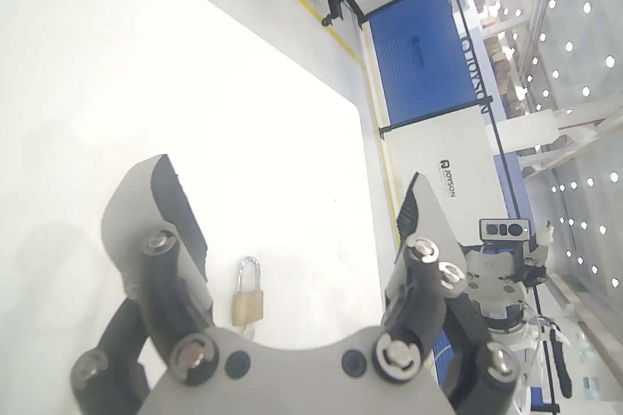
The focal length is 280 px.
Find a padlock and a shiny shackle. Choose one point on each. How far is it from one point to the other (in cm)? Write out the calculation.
Padlock: pixel (247, 307), depth ≈ 33.2 cm
Shiny shackle: pixel (247, 260), depth ≈ 34.8 cm
Gap in the image plane ≈ 5.3 cm
Depth gap = 34.8 − 33.2 = 1.6 cm
Distance = √(gap in the image plane² + depth gap²) = √(5.3² + 1.6²) = 5.5 cm
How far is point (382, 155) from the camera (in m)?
3.309
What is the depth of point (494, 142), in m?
2.695
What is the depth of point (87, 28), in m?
0.237
